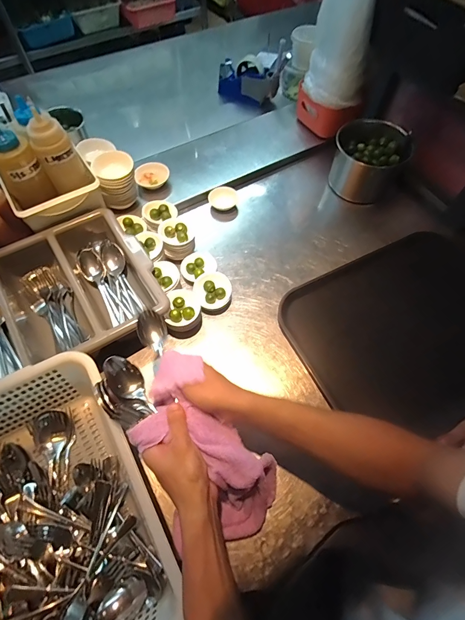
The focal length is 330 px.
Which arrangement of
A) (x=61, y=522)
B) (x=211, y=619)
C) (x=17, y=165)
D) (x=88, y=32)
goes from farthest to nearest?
(x=88, y=32) > (x=17, y=165) > (x=61, y=522) > (x=211, y=619)

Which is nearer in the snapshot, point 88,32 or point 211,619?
point 211,619

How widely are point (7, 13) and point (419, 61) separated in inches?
77.32

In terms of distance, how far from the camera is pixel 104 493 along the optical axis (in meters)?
0.497

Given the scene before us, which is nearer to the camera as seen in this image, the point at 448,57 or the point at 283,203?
the point at 448,57

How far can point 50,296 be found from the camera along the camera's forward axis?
66.3 cm

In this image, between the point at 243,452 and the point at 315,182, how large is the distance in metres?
0.713

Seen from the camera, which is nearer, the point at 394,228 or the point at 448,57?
the point at 448,57

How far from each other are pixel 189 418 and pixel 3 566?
0.331 metres

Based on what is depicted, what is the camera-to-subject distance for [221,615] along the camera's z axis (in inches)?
12.98

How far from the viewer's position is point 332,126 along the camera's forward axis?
86.4 cm

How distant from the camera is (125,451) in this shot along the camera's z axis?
0.443 m

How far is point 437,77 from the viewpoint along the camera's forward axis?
64.8cm

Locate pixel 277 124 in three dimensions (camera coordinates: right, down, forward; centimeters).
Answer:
(13.2, -54.2, 95.6)

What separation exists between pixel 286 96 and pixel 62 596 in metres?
1.276

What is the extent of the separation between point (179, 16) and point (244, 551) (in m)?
2.607

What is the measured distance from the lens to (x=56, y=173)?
2.099ft

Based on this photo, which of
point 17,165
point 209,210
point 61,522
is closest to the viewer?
point 61,522

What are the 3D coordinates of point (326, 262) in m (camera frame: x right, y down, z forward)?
(0.213, -0.106, 0.739)

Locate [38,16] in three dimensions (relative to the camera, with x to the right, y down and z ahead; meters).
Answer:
(-0.983, -1.488, 1.661)

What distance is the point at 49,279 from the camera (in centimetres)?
67.7

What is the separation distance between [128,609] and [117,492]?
145mm

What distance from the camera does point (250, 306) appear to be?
67.7 centimetres
